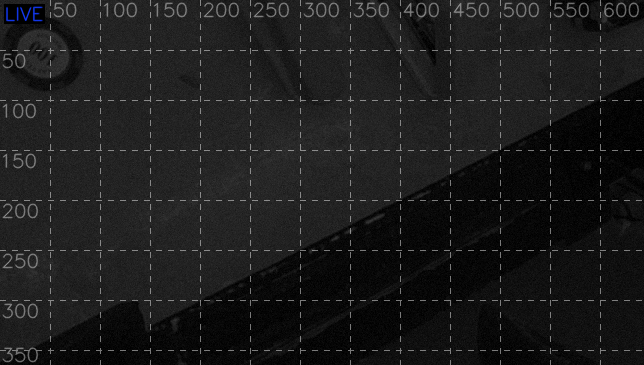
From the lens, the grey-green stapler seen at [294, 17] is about 0.335 m away.
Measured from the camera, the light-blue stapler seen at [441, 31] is 0.360 m away.
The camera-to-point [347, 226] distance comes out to 0.437 m.
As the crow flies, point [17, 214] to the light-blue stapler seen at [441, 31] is 0.277 m.
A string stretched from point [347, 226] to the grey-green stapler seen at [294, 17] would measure 0.168 m.
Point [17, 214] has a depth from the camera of 0.334 m.
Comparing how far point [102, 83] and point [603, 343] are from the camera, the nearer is point [102, 83].
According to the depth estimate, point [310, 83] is 0.357 m from the camera.
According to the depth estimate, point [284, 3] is 0.329 m from the camera.
